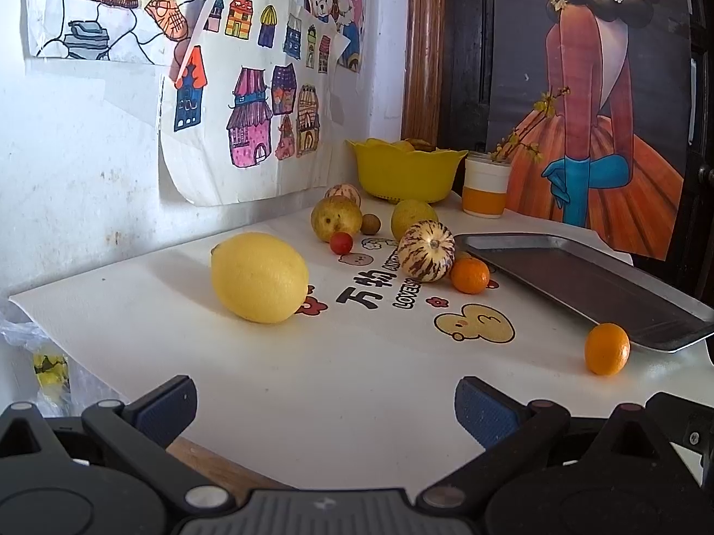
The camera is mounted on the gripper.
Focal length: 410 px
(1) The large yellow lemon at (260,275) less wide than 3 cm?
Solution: No
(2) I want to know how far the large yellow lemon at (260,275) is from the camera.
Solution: 9.1 in
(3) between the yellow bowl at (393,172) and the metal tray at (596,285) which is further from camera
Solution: The yellow bowl
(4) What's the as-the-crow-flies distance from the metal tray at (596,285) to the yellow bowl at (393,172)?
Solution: 14.4 in
